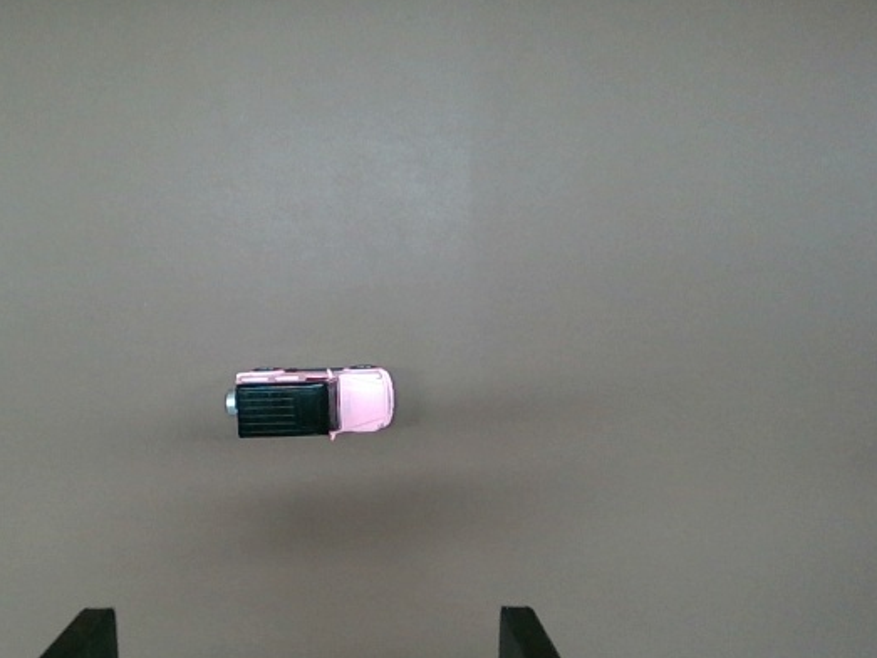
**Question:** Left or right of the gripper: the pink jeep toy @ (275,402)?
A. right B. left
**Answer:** B. left

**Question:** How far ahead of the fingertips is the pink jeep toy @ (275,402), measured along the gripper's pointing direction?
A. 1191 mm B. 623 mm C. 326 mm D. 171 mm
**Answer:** C. 326 mm

